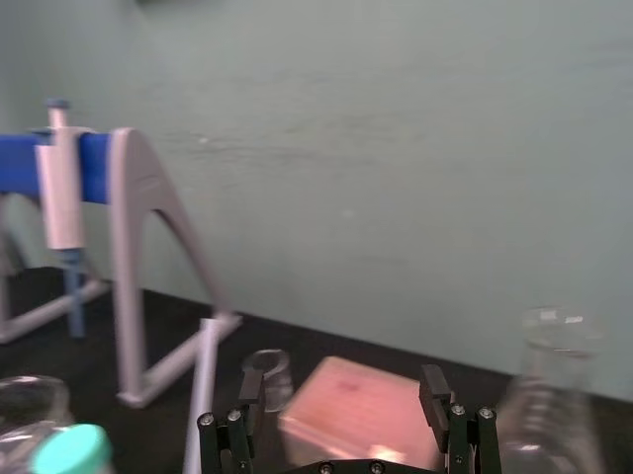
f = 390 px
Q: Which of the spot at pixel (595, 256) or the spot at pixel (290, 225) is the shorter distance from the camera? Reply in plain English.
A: Pretty sure it's the spot at pixel (595, 256).
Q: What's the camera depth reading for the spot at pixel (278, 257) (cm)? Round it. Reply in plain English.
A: About 84 centimetres.
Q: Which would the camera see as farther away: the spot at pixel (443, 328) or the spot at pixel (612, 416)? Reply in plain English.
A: The spot at pixel (443, 328) is the farther one.
